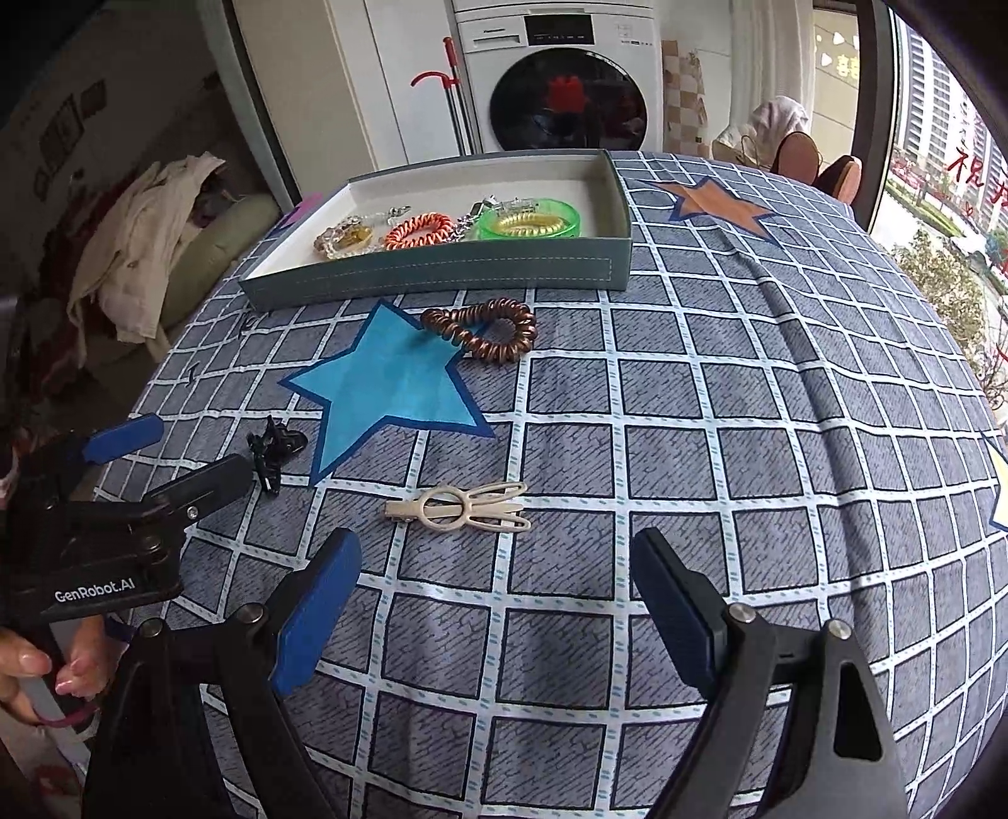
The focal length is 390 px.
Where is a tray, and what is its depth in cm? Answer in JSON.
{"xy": [295, 277], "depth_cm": 23.6}
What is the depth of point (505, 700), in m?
0.10
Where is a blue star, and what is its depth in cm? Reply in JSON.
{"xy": [397, 373], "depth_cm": 19.8}
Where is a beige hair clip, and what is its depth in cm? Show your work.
Position in the image: (484, 507)
Endpoints: (385, 506), (521, 506)
Span in pixels = 521 - 385 = 136 px
True span ≈ 5.2 cm
Distance from the camera = focal length × true span / span in pixels = 390 × 5.2 / 136 = 14.9 cm
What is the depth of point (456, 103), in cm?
75.4
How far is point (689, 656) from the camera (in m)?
0.07
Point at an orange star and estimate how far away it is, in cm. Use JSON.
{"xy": [709, 197], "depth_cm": 28.9}
